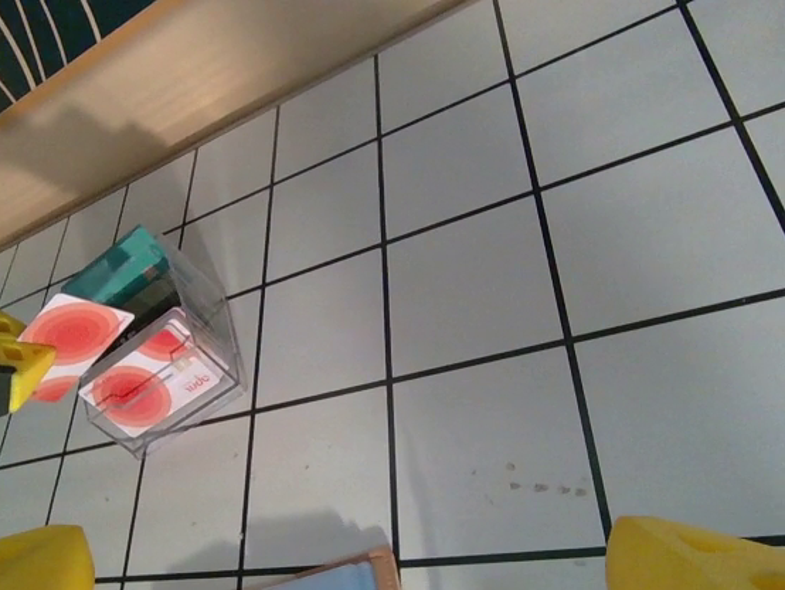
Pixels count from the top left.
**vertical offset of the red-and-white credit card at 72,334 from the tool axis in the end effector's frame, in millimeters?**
65 down

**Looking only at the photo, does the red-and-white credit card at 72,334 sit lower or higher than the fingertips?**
higher

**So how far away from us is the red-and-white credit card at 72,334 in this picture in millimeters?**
323

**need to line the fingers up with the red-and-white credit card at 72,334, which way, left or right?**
left

